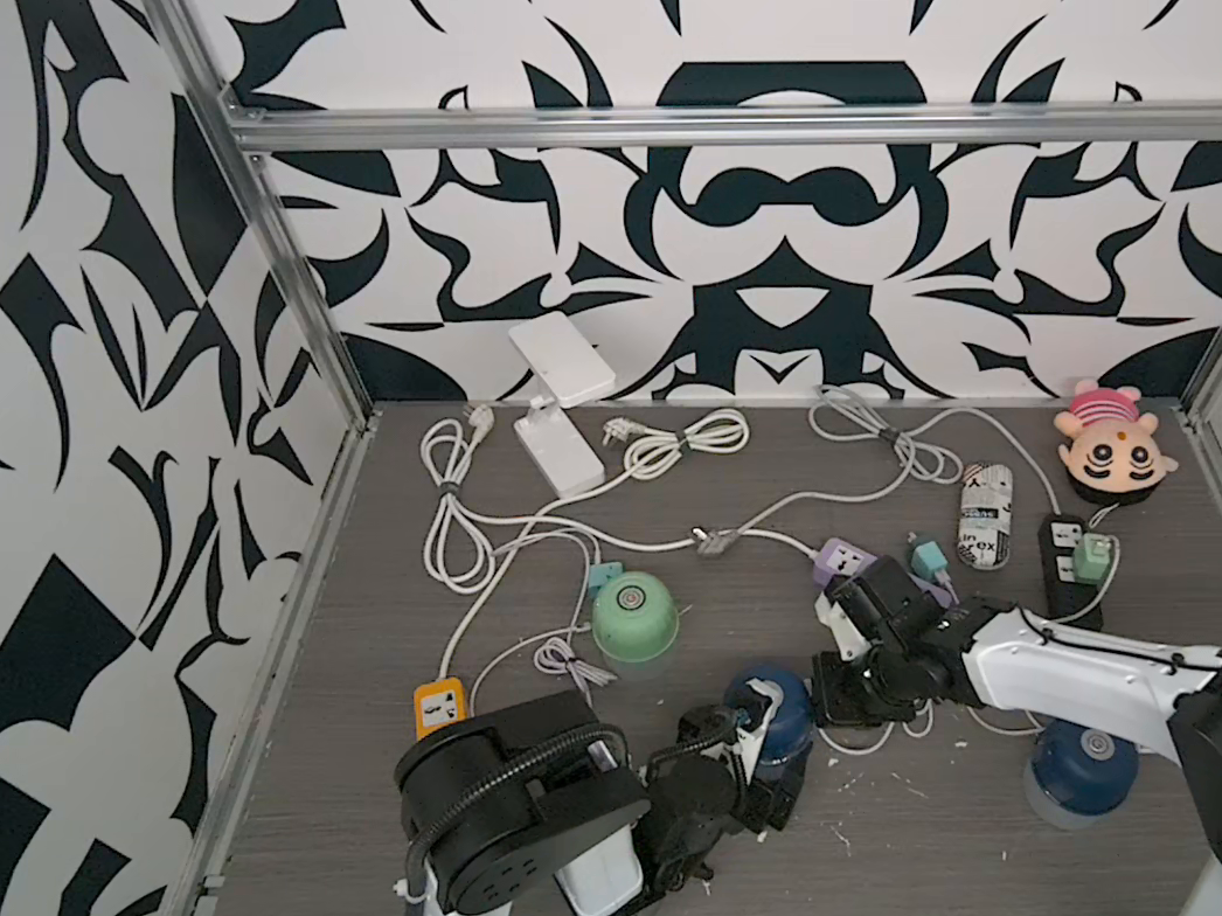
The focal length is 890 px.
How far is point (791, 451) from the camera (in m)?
1.161
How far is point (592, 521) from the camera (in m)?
1.090
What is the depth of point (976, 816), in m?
0.876
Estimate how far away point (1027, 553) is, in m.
1.070
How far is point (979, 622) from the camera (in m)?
0.661
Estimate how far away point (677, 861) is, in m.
0.711
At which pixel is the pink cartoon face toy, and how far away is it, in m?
(1110, 451), 1.065 m
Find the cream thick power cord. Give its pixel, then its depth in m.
(714, 541), 1.049 m
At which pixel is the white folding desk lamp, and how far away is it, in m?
(568, 373), 0.910 m
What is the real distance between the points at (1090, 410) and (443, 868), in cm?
94.6
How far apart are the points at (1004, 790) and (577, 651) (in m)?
0.469
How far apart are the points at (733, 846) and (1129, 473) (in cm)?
63.2
